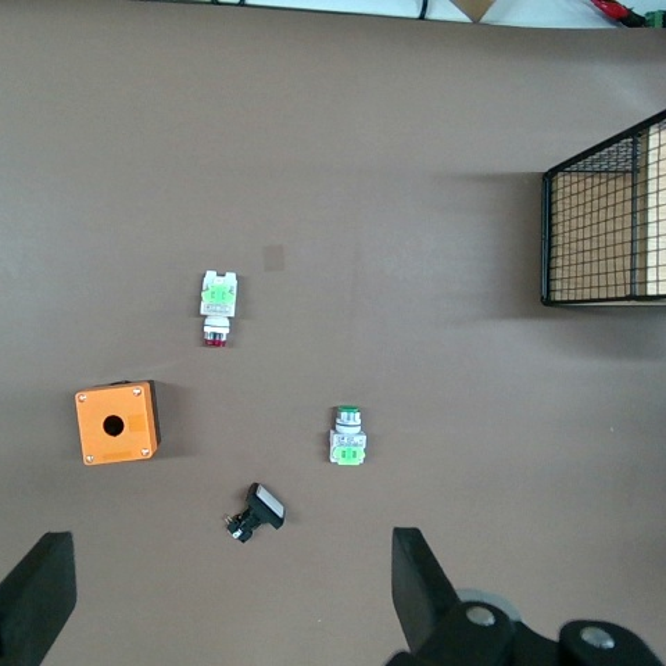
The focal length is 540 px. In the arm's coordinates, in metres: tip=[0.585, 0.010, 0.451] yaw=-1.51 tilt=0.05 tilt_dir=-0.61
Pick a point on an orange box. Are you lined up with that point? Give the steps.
Orange box: pixel (117, 412)
Spot straight below the gripper: (250, 373)
Error right in the image ≈ -0.138 m
Error up in the image ≈ -0.032 m
Image right, in the arm's axes = (cos(yaw), sin(yaw)) = (cos(-1.51), sin(-1.51)) = (0.061, -0.998)
Image up, in the arm's axes = (-sin(yaw), cos(yaw)) = (0.998, 0.061)
Move = error right * image right + error up * image up = -0.138 * (0.061, -0.998) + (-0.032) * (0.998, 0.061) = (-0.040, 0.136) m
Goal = tip + move = (0.585, 0.010) + (-0.040, 0.136) = (0.545, 0.146) m
Length of the move = sqrt((-0.040)^2 + 0.136^2) = 0.142 m
Lined up (within 0.02 m)? 0.142 >= 0.02, so no
